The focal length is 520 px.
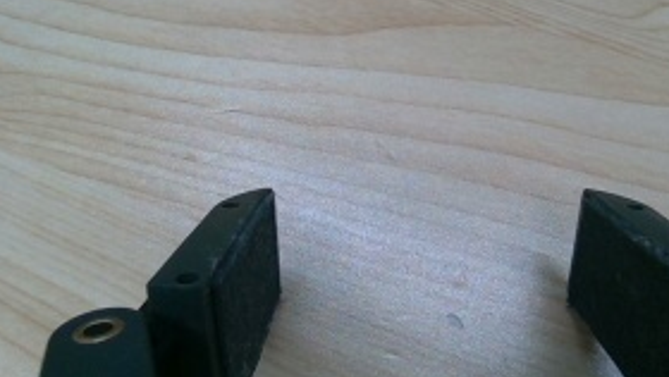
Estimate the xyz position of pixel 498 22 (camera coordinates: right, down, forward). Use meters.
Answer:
(0.047, -0.047, 0.146)

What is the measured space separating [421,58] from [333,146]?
0.037m

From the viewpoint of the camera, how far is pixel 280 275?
0.371ft

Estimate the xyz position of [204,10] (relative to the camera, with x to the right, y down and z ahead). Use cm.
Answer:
(-3.7, -5.1, 15.6)

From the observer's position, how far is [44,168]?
0.132 metres

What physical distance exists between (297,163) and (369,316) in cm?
4.2

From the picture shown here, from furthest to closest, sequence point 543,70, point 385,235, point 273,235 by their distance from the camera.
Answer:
1. point 543,70
2. point 385,235
3. point 273,235

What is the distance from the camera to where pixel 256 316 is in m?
0.083

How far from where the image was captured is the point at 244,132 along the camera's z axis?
5.22 inches

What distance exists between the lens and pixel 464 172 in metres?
0.122

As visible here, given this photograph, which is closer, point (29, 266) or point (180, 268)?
point (180, 268)

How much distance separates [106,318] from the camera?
0.067 metres

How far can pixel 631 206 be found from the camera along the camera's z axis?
8.1 centimetres

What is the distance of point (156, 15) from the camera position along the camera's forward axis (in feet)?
0.513

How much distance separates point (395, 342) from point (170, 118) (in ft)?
0.262

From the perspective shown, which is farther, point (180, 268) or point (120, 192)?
point (120, 192)

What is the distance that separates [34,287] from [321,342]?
63 millimetres

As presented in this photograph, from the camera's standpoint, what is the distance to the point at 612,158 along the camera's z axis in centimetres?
12.0

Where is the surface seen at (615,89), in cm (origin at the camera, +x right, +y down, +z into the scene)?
(7.4, -2.6, 13.0)

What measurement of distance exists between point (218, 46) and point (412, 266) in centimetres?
8.3

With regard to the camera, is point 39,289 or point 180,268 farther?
point 39,289

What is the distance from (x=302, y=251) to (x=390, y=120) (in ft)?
0.134

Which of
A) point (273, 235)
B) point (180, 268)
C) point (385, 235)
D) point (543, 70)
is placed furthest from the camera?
point (543, 70)
